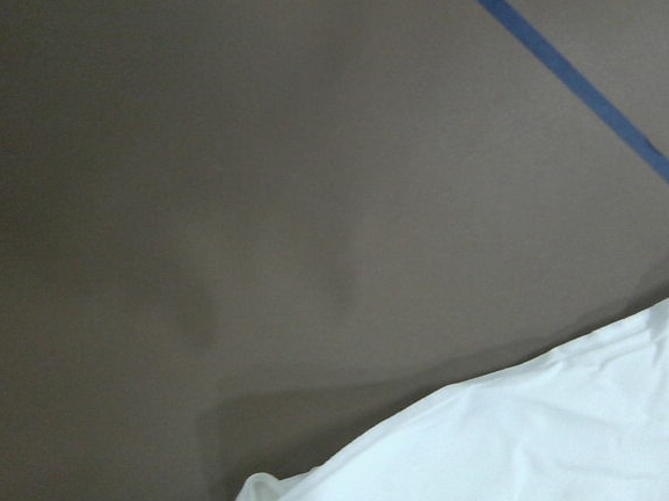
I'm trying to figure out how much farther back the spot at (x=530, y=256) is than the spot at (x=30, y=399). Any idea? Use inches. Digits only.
1.9

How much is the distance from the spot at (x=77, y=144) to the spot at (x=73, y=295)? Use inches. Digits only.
2.2

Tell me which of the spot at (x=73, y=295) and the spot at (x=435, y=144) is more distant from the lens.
spot at (x=435, y=144)

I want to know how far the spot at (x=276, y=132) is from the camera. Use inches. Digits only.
8.5

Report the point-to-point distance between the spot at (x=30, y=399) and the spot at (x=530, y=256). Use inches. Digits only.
8.4

